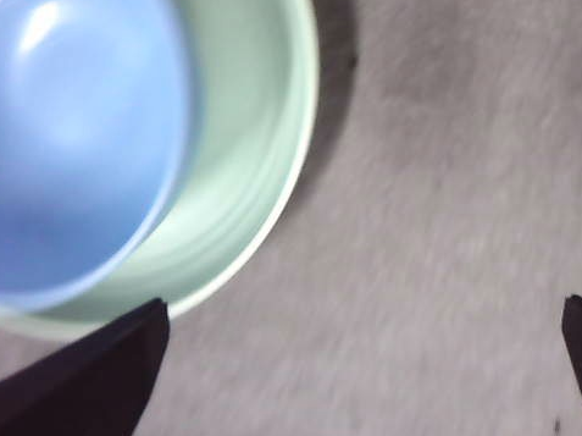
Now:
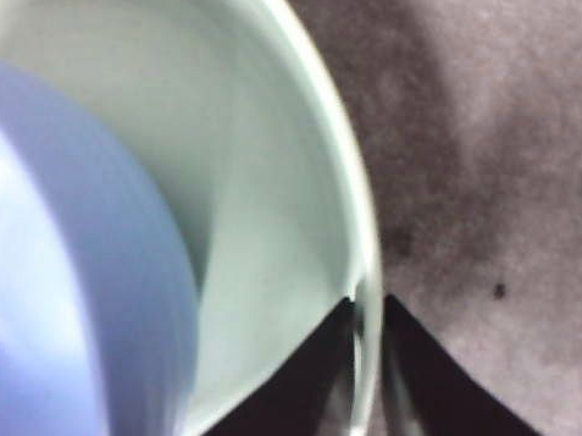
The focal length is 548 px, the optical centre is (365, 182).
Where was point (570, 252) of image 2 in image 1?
[388, 29]
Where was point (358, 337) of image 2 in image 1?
moved
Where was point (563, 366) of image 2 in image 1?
[392, 98]
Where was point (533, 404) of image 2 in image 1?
[379, 126]
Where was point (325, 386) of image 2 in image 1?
on the gripper
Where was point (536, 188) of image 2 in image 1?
out of view
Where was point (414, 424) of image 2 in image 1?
on the gripper
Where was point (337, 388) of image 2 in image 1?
on the gripper
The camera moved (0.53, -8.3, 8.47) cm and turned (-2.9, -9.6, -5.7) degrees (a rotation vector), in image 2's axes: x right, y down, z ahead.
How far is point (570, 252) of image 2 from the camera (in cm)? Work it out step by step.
In image 1: (388, 29)
Lens distortion: small
Corrected for the turn = (388, 29) rotated by (2.9, 9.6, 5.7) degrees = (500, 2)
Shift in y = 2 - 252 = -250 px
Pixels from centre = 2 - 182 = -180 px
Depth = (focal length * move down - pixels from centre * move ahead) / shift = (548 * (-8.3) - (-180) * 8.47) / (-250) = (-4548.4 - (-1524.6)) / (-250) = -3023.8 / (-250) = 12.1 cm
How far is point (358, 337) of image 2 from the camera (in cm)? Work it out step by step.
In image 1: it moved, so can't triangulate
Depth by eye ≈ 10.9 cm
